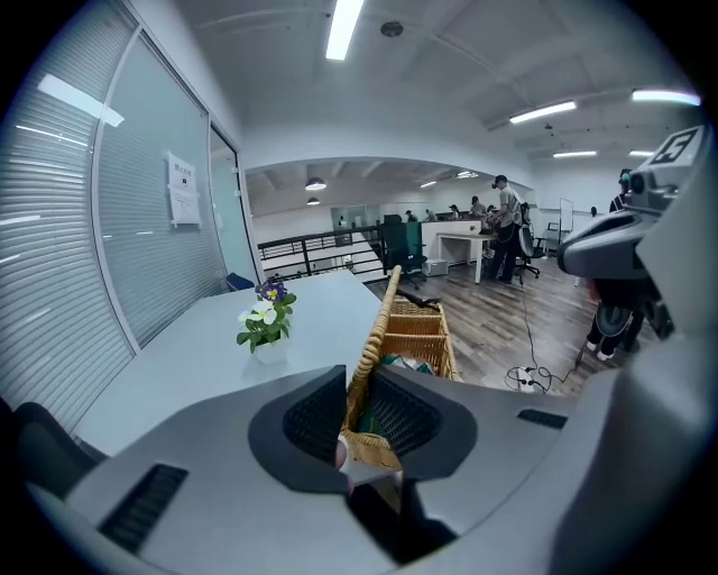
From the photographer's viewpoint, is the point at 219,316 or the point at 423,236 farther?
the point at 423,236

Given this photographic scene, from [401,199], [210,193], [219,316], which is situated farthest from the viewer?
[401,199]

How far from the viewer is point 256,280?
214.8 centimetres

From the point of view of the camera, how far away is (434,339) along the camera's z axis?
260 millimetres

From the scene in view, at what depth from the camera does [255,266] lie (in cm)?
215.8

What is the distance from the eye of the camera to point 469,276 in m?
2.64

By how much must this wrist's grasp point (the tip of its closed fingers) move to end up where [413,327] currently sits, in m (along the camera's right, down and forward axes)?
(0.107, 0.036, 0.225)

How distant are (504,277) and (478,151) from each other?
10.411ft

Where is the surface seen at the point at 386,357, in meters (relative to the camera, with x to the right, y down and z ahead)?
(0.046, 0.120, 0.261)

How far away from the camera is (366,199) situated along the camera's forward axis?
14.479 ft

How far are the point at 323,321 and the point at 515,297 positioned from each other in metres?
2.53

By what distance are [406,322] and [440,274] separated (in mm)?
2929

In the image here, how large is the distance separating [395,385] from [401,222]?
2.87 meters

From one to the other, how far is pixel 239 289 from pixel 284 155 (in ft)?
7.04

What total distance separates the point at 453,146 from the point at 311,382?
4.45m

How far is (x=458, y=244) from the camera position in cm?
310.0

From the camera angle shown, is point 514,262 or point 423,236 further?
point 423,236

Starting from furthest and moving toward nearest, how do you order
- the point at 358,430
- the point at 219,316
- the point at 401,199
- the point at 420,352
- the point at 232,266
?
the point at 401,199 → the point at 232,266 → the point at 219,316 → the point at 420,352 → the point at 358,430

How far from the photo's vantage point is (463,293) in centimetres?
211.8

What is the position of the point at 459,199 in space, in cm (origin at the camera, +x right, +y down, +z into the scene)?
(310.0, -260.2, 440.9)

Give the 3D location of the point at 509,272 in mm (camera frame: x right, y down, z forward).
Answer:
(2404, -189, 2149)

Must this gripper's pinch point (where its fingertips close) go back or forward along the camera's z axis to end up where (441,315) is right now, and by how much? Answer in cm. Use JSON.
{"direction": "forward", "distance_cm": 20.1}

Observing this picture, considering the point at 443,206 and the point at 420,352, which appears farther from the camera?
the point at 443,206

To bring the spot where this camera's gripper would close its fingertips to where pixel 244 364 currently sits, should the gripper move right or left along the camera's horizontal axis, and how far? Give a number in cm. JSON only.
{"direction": "left", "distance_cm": 28.8}

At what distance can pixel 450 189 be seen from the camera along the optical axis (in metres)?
4.41

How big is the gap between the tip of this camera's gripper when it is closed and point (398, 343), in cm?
19.1

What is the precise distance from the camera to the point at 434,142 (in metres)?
2.56
